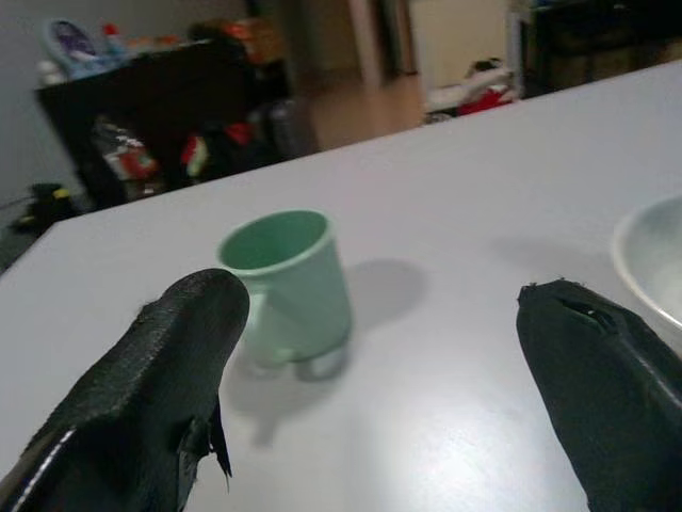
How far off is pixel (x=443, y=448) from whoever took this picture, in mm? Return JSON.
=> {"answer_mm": 227}
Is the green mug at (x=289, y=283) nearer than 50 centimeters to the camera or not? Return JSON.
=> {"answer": true}
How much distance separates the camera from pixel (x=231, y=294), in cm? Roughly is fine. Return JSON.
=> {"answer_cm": 9}
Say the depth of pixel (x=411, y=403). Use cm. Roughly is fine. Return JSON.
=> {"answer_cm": 26}
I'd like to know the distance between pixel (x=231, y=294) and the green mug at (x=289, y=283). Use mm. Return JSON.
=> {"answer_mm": 172}
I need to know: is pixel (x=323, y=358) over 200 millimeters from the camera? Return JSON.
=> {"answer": true}
